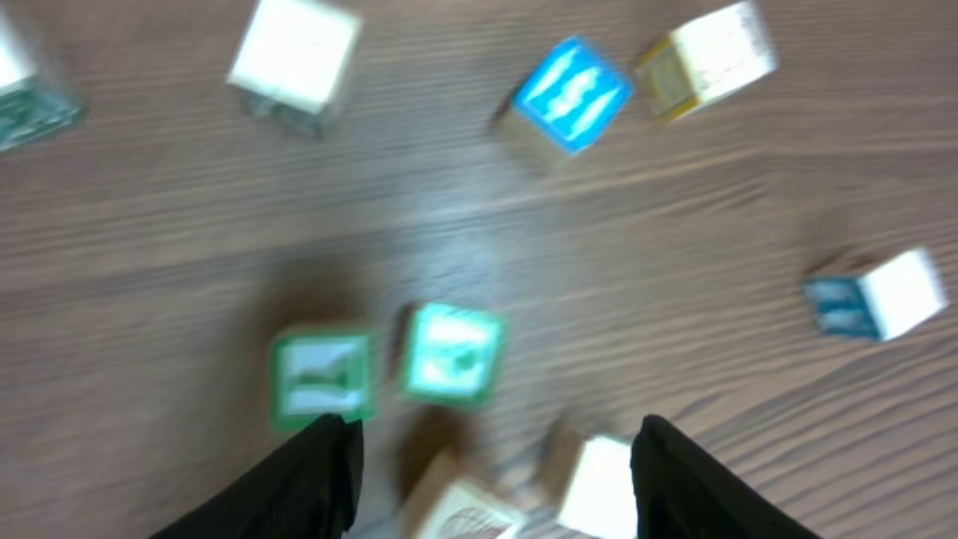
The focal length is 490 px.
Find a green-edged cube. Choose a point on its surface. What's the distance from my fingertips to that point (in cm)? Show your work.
Where the fingertips would meet: pixel (476, 443), depth ≈ 9.5 cm
Green-edged cube: pixel (457, 336), depth ≈ 16.0 cm
Ahead = object depth − fingertip depth = 16.0 − 9.5 = 6.5 cm
Right of the fingertips ≈ -0.7 cm
Down from the fingertips ≈ -1.2 cm
Straight-line distance = √(ahead² + right² + down²) = √(6.5² + (-0.7)² + (-1.2)²) = 6.6 cm
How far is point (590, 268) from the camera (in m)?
0.203
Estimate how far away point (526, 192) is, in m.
0.199
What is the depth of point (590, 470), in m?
0.169
